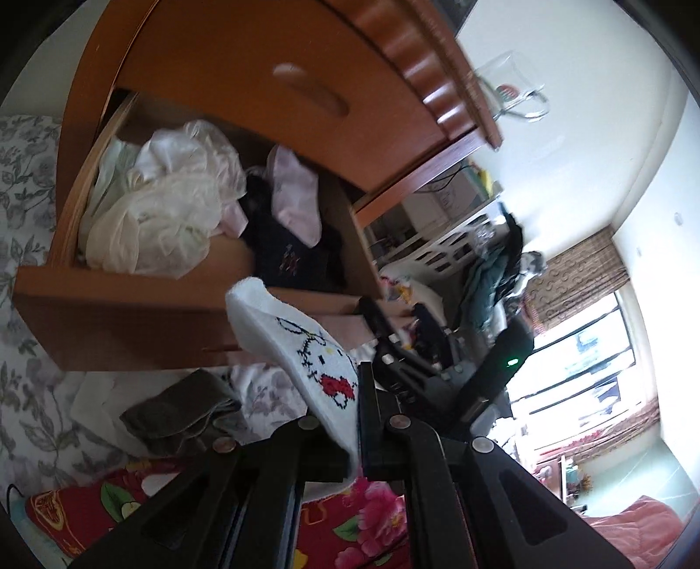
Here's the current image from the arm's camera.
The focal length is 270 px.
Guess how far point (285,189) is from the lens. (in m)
0.336 m.

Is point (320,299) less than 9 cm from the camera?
No.

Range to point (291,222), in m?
0.345 m.

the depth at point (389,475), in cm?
6.2 cm.

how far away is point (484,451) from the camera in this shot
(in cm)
5.8 cm.

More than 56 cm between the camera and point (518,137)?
Yes.

